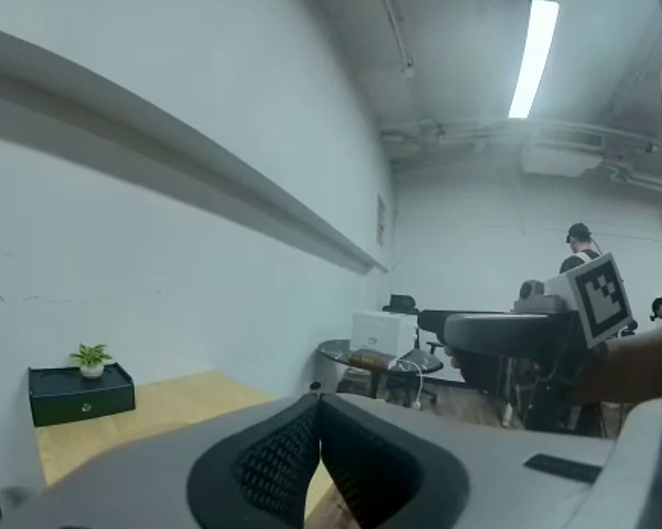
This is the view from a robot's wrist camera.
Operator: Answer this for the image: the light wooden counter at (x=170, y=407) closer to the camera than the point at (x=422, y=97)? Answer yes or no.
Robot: yes
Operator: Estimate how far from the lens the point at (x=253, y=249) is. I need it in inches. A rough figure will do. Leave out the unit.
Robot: 39
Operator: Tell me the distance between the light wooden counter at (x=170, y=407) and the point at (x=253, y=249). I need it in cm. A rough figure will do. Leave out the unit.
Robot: 71
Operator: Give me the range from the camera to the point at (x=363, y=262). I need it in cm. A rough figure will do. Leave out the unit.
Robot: 261
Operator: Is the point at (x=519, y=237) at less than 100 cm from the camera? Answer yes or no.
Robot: no
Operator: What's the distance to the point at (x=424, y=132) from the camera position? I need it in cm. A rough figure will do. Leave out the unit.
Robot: 262
